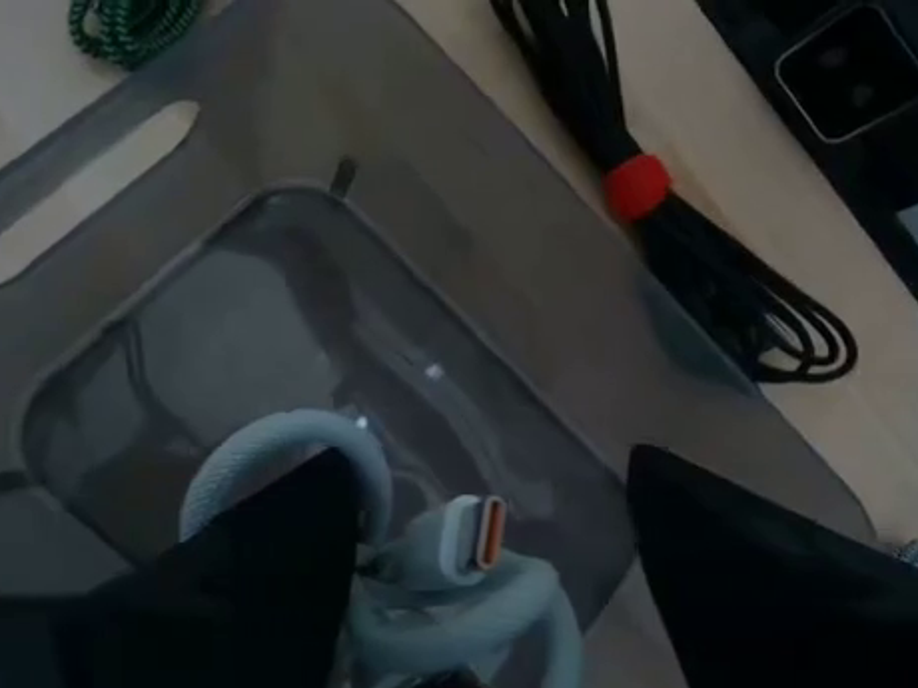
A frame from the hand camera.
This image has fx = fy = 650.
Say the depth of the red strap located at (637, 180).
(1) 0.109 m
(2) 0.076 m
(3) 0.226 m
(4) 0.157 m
(3) 0.226 m
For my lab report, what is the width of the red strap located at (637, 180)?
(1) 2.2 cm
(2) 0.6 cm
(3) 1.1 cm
(1) 2.2 cm
